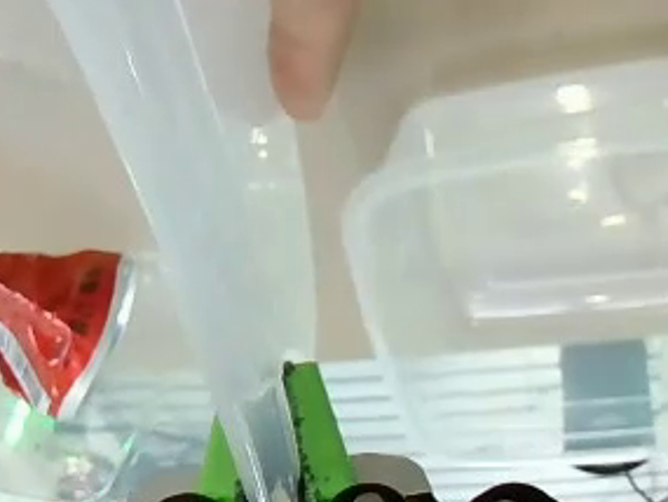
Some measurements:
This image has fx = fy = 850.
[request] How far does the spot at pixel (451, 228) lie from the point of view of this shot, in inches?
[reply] Maybe 19.7 in.
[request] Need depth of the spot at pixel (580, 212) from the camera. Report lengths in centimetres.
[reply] I'd say 47.8 cm.
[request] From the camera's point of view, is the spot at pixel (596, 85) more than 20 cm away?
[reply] yep
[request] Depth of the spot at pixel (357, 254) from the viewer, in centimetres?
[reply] It's 38.6 cm away.
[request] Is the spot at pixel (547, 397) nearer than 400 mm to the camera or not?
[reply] nope
